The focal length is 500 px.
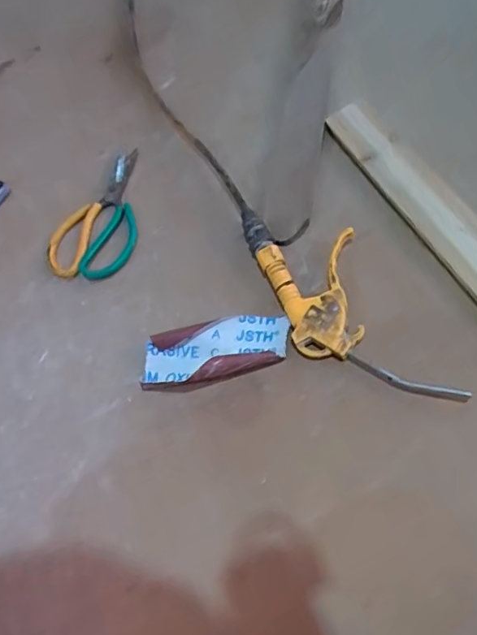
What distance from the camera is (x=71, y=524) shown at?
449 mm

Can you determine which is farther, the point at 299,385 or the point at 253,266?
the point at 253,266

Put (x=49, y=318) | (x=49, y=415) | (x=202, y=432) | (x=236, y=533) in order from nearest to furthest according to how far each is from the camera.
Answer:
(x=236, y=533)
(x=202, y=432)
(x=49, y=415)
(x=49, y=318)

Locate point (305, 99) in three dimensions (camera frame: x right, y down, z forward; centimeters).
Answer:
(7.8, -25.2, 58.6)

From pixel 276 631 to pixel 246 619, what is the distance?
0.02m

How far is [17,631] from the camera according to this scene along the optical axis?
0.42 m

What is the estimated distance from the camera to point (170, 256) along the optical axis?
0.56 meters

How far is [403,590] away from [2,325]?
0.49 meters

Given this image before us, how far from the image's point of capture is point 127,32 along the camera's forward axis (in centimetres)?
76.2

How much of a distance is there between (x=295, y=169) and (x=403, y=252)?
0.16 metres

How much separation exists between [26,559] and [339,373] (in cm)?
32.1

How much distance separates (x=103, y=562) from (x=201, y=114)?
1.775 ft

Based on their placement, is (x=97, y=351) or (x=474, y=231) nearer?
(x=474, y=231)

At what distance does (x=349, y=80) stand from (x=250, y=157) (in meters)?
0.14

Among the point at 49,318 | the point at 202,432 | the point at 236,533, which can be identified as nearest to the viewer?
the point at 236,533

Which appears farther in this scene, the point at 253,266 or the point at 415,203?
the point at 253,266

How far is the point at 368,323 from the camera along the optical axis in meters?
0.47

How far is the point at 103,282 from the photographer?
0.56m

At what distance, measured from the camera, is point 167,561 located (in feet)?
1.35

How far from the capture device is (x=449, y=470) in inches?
14.55

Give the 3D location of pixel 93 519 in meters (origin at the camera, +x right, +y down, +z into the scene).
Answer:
(-0.127, 0.178, 0.444)

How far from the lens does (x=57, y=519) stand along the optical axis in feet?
1.49

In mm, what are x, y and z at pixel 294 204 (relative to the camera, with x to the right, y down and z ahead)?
(58, -117, 521)
